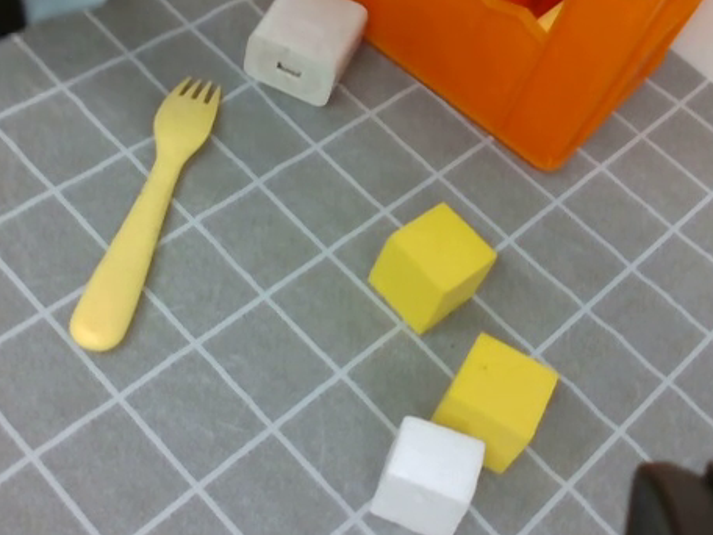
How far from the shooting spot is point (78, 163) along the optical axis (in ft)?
1.412

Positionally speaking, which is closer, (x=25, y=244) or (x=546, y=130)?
(x=25, y=244)

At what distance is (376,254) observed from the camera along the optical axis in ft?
1.455

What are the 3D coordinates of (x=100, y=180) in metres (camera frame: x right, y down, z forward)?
(-0.116, -0.040, 0.428)

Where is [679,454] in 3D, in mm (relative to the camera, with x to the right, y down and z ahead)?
(141, 82, 424)

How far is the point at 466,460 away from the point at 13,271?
20.2 centimetres

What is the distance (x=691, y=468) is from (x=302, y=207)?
8.22 inches

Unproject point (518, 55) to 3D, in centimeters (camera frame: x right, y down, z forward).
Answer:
(7.7, -10.2, 46.2)

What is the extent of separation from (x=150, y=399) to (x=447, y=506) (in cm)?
12.4

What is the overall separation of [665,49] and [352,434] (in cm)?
28.5

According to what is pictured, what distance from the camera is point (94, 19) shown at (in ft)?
1.577

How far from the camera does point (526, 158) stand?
495mm

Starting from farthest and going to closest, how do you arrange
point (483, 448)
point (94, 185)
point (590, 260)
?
point (590, 260)
point (94, 185)
point (483, 448)

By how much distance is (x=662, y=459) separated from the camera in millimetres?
420

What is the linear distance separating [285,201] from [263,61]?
0.256 ft

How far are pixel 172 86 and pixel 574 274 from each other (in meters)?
0.218

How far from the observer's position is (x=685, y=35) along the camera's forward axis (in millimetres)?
567

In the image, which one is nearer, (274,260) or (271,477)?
(271,477)

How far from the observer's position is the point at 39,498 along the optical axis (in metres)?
0.347

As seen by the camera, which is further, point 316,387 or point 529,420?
point 316,387

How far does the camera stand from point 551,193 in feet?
1.612

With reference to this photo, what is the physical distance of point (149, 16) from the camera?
0.491 metres

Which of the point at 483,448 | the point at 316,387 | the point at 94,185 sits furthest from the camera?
the point at 94,185
